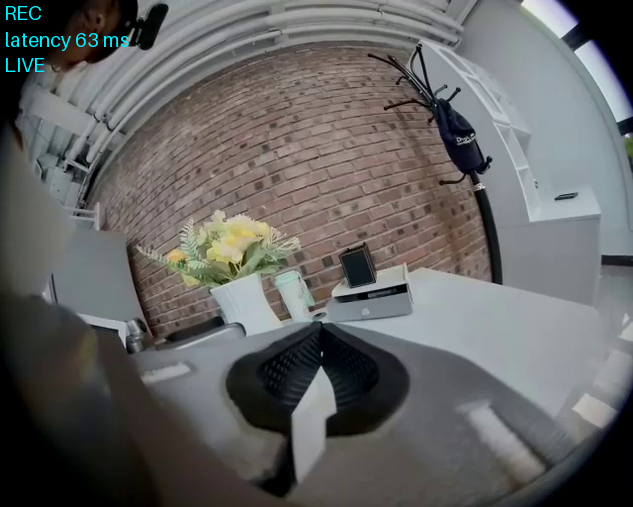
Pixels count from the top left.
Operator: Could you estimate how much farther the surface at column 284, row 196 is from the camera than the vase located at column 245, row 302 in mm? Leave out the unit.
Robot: 426
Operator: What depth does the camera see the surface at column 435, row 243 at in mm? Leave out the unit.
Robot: 623
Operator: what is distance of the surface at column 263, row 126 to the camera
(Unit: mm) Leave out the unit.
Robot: 600
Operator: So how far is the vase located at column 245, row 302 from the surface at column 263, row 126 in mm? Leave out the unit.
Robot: 829
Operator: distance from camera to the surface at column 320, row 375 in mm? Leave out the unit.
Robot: 258
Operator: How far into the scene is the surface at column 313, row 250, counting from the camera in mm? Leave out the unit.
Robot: 620
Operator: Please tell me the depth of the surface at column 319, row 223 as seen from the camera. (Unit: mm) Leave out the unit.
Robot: 617
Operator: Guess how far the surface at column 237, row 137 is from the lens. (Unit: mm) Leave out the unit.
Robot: 599
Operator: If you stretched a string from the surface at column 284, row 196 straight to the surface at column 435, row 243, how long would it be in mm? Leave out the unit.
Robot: 746
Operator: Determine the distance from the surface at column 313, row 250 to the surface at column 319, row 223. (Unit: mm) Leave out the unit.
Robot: 115
